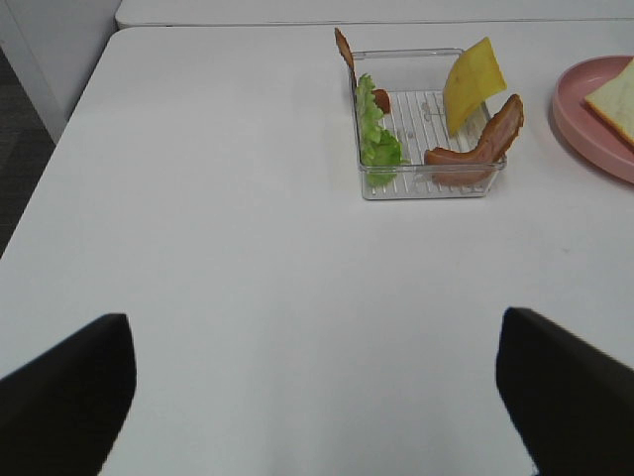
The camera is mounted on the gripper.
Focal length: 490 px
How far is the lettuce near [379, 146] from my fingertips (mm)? 376
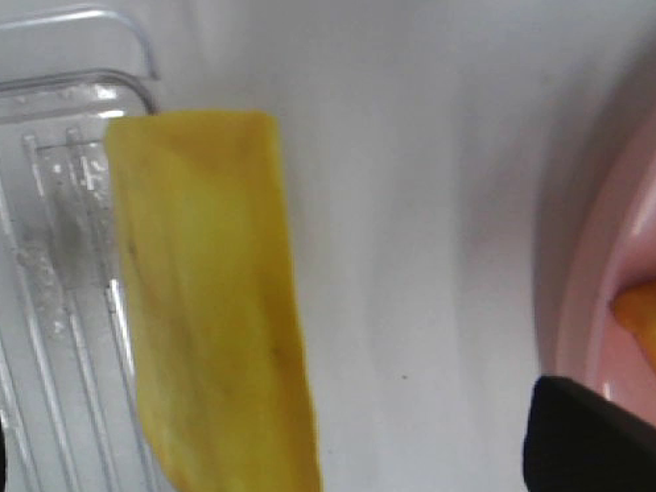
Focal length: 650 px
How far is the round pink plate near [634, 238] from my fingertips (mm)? 117
